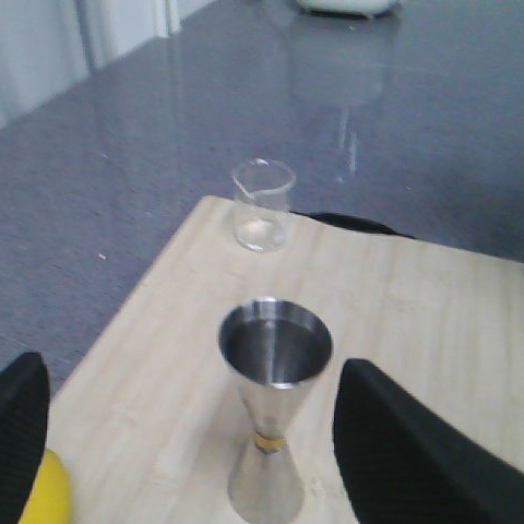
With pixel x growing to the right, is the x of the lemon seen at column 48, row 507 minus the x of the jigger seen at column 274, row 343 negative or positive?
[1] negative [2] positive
[1] negative
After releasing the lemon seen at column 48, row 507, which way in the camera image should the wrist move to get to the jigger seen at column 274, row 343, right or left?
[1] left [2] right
[2] right
